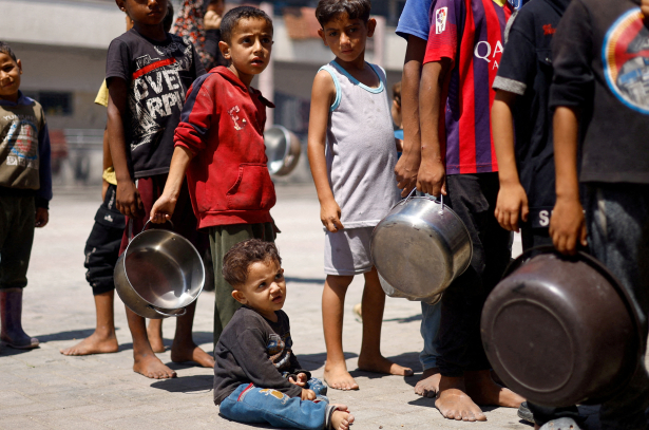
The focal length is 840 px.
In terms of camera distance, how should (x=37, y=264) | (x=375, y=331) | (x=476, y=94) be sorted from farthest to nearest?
1. (x=37, y=264)
2. (x=375, y=331)
3. (x=476, y=94)

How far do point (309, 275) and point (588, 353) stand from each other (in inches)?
240

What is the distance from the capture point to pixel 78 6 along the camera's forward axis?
27.1 meters

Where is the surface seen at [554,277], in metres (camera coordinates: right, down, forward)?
(0.72, 0.19, 2.63)

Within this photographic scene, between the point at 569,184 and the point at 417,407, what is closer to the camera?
the point at 569,184

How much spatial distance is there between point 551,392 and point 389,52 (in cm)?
3236

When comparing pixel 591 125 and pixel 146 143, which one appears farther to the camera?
pixel 146 143

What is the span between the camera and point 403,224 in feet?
11.5

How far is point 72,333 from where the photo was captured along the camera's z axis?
5689 millimetres

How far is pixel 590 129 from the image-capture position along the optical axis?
2.75 meters

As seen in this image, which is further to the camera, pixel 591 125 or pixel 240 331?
pixel 240 331

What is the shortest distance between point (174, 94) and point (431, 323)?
1.86 metres

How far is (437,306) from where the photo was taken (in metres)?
4.34

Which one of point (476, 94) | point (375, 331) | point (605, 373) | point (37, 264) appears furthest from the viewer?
point (37, 264)

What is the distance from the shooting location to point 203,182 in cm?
419

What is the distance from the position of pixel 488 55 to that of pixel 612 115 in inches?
41.2

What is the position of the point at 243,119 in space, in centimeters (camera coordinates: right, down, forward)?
(-41, -47, 418)

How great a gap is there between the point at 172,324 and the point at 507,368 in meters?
3.81

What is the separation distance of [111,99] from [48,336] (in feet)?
6.35

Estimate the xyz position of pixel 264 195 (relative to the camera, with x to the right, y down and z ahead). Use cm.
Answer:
(-30, -10, 419)

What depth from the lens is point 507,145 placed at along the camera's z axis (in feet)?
10.0

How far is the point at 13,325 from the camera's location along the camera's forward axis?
524 cm

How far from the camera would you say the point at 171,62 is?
464cm
